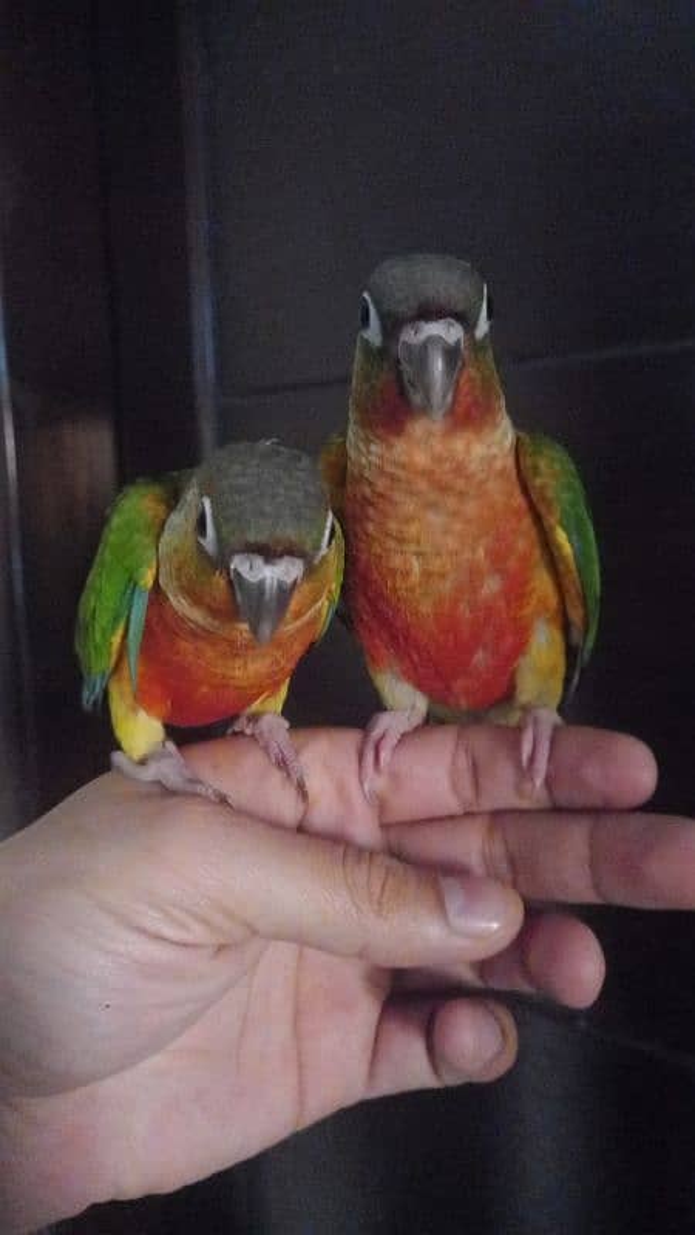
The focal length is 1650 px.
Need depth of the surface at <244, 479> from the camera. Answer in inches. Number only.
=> 11.8
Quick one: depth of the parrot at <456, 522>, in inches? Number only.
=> 13.0
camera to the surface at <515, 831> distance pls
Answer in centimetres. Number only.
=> 34.3
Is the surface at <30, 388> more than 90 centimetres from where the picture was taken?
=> no
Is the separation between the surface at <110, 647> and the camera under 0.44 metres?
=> yes
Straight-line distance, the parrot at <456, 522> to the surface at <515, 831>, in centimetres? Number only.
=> 6.6
